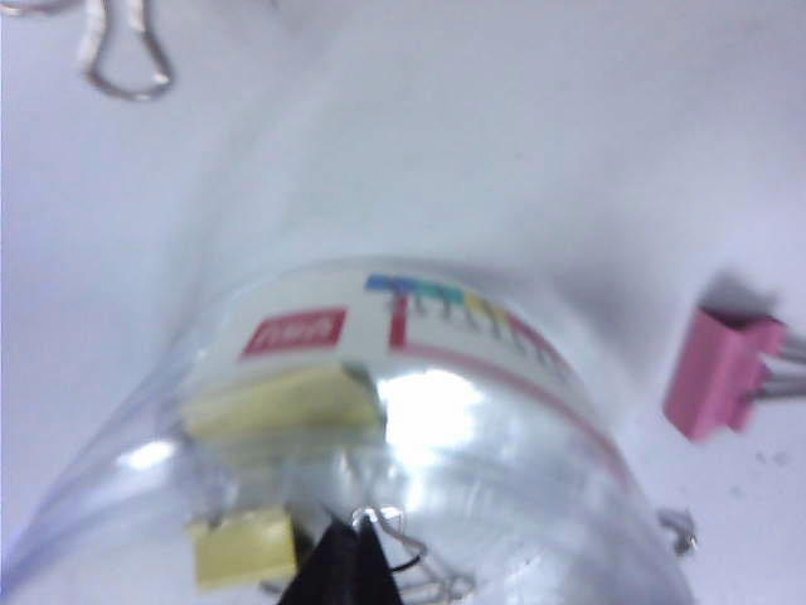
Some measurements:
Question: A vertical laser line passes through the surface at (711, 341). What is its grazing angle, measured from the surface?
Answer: 16°.

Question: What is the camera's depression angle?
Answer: 66°.

